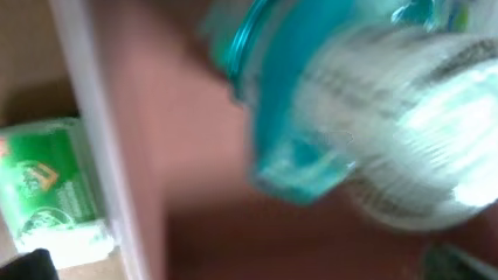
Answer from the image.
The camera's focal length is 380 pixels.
the green soap packet at (34, 154) est. width (meters) = 0.054
physical length of the green soap packet at (34, 154) (meters) = 0.088
the green soap packet at (34, 154) observed depth (meters) = 0.206
